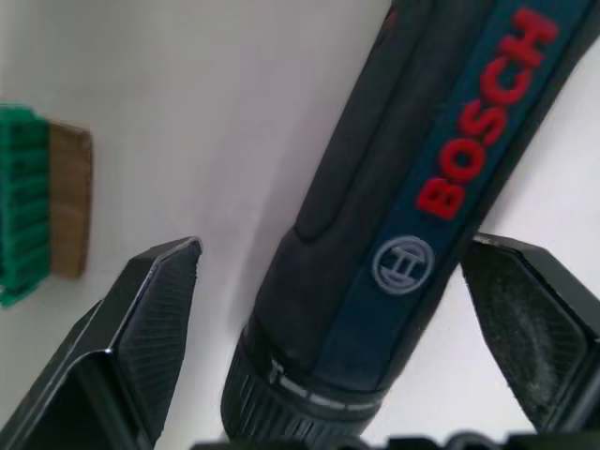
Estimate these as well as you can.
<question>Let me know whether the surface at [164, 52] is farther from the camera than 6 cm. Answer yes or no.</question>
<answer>Yes.</answer>
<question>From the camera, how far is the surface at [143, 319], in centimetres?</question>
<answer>6.7 cm.</answer>
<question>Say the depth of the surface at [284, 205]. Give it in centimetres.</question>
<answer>10.2 cm.</answer>
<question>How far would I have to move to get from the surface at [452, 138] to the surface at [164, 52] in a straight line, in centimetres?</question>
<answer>6.9 cm.</answer>
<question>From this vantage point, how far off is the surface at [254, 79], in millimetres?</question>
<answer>91 mm.</answer>
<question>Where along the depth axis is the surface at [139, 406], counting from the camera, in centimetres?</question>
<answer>6.5 cm.</answer>
